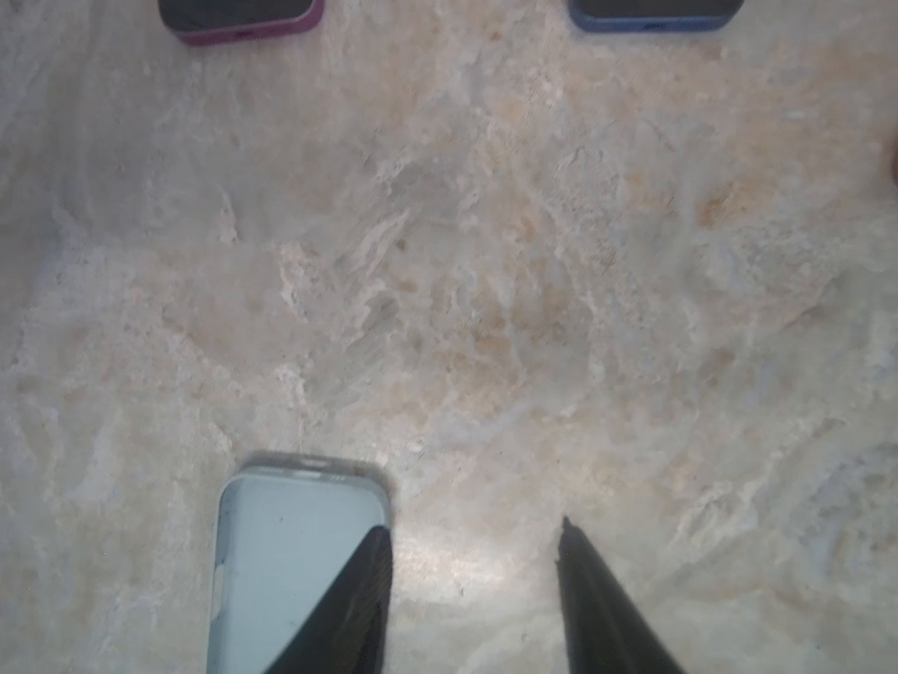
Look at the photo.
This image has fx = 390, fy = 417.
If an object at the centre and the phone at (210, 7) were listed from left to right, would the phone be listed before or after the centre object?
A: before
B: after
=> A
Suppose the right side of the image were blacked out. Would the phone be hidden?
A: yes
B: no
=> B
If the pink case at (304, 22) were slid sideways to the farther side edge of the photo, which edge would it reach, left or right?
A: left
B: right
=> B
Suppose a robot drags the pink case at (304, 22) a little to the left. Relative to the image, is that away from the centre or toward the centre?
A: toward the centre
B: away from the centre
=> B
